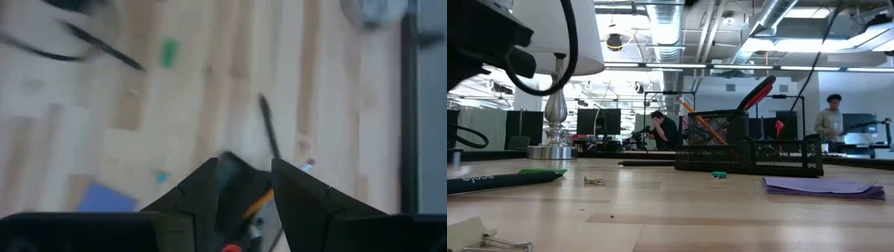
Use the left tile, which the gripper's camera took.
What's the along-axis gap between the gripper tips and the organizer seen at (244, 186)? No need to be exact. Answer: 0.22 m
